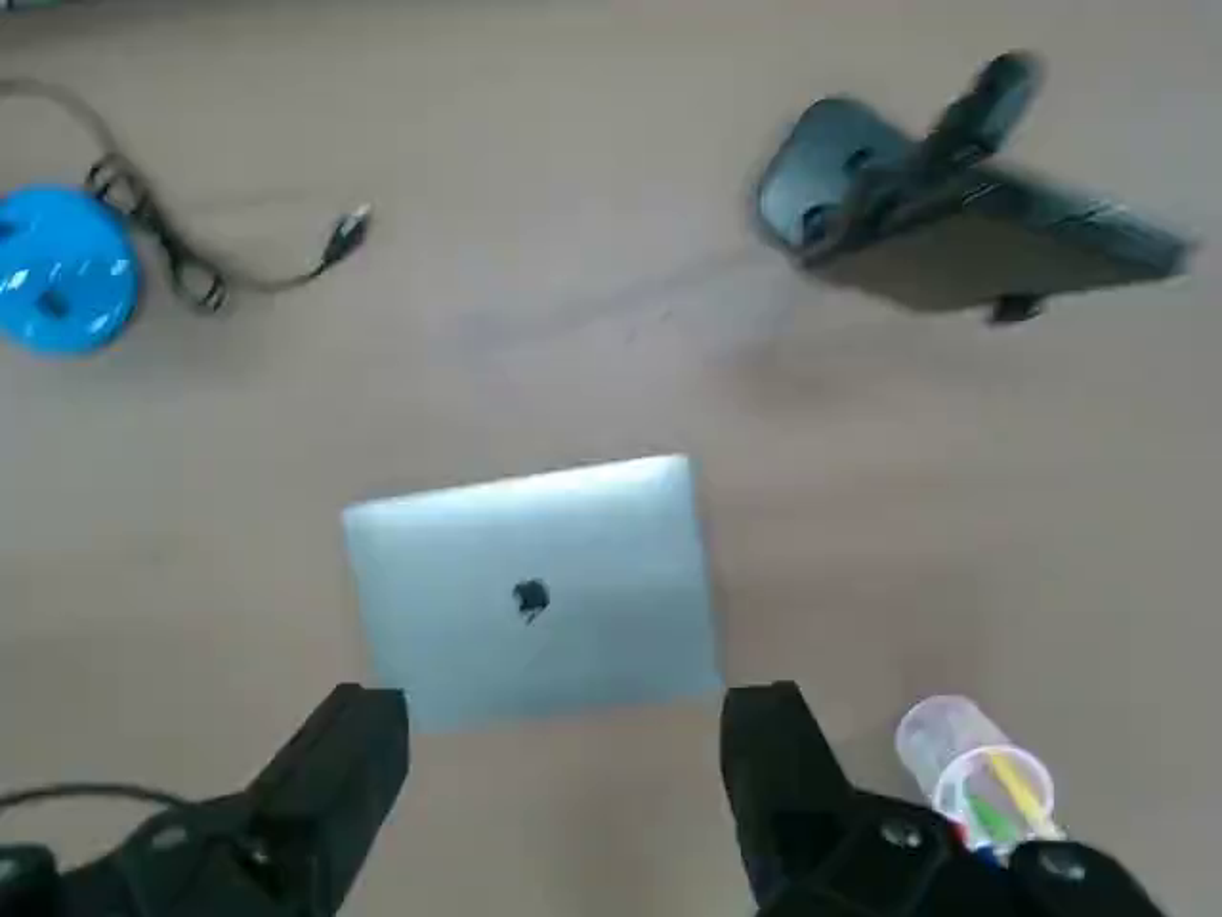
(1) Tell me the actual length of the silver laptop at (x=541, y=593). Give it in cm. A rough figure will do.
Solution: 30 cm
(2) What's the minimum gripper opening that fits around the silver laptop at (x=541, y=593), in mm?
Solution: 209 mm
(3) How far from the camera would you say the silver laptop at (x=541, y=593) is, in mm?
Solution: 638 mm
